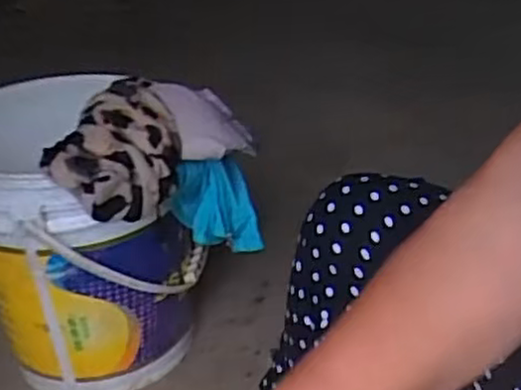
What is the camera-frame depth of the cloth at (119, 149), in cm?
79.3
